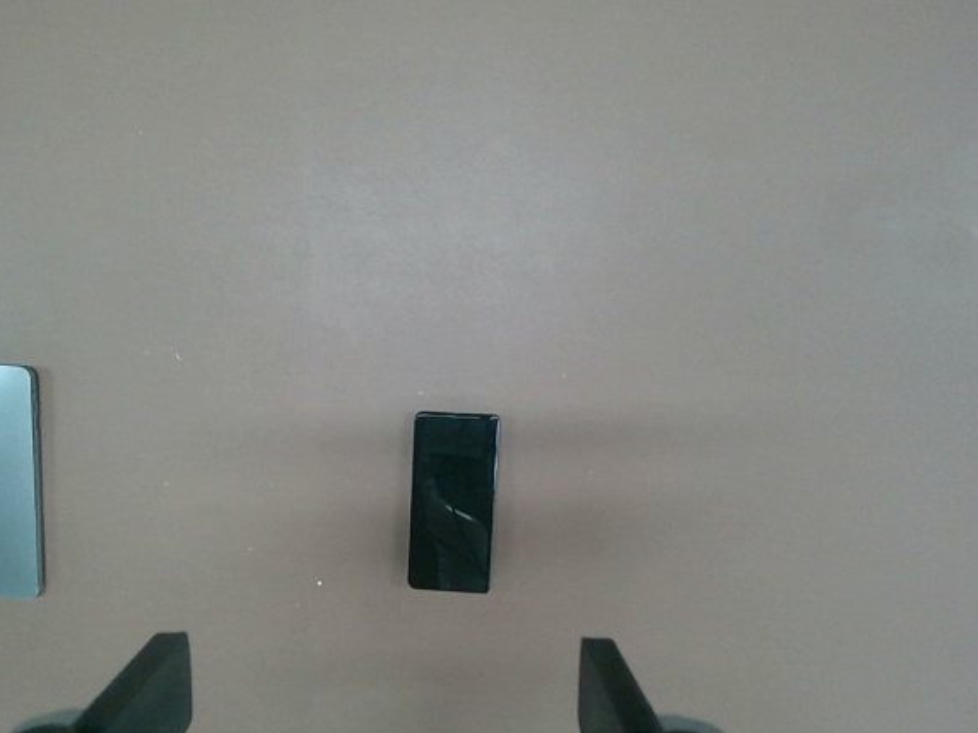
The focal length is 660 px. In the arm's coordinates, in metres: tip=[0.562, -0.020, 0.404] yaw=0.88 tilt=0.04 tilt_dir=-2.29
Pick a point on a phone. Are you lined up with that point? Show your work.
Phone: at (455, 451)
Where the gripper would land: (437, 428)
Gap right in the image ≈ 0.015 m
Gap up in the image ≈ -0.020 m
Image right, in the arm's axes = (cos(yaw), sin(yaw)) = (cos(0.88), sin(0.88)) = (0.637, 0.771)
Image up, in the arm's axes = (-sin(yaw), cos(yaw)) = (-0.771, 0.637)
Move = gap right * image right + gap up * image up = 0.015 * (0.637, 0.771) + (-0.020) * (-0.771, 0.637) = (0.025, -0.001) m
Goal = tip + move = (0.562, -0.020) + (0.025, -0.001) = (0.587, -0.021) m
Length of the move = sqrt(0.025^2 + (-0.001)^2) = 0.025 m
Lined up (within 0.02 m)? 0.025 >= 0.02, so no
